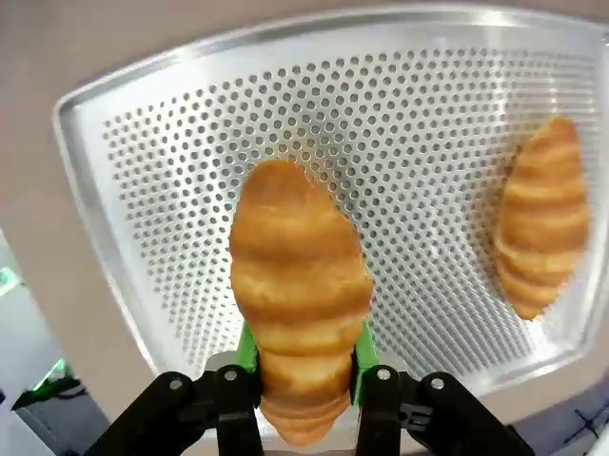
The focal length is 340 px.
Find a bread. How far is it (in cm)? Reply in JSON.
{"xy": [301, 282], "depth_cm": 10.5}
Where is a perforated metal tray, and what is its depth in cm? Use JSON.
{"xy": [406, 106], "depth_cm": 18.3}
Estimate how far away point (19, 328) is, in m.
0.32
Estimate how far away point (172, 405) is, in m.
0.09
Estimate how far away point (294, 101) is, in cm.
18.2
